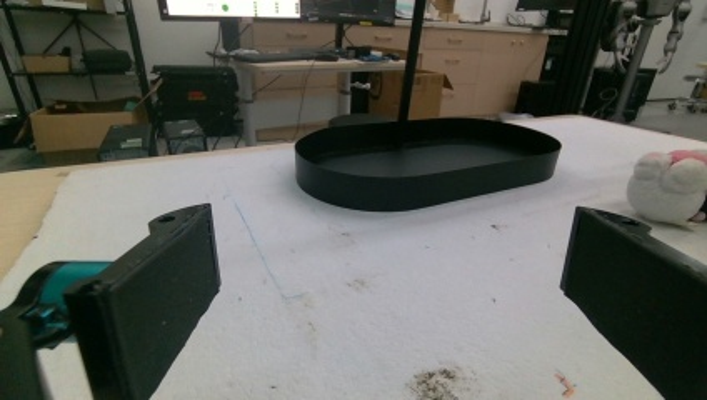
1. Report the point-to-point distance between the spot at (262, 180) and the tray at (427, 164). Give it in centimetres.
Straight-line distance, the spot at (262, 180) to the tray at (427, 164): 17.7cm.
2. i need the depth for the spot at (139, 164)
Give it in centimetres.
Seen from the camera, the spot at (139, 164) lies at a depth of 37.3cm.
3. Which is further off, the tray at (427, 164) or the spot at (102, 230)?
Looking at the tray at (427, 164) and the spot at (102, 230), the one further back is the tray at (427, 164).
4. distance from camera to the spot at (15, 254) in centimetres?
Relative to the camera, the spot at (15, 254) sits at a depth of 25.2cm.
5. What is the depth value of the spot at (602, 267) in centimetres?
Looking through the camera, the spot at (602, 267) is about 7.6cm away.
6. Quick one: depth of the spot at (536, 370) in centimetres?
The spot at (536, 370) lies at roughly 16.0cm from the camera.
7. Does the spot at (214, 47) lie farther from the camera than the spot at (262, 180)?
Yes
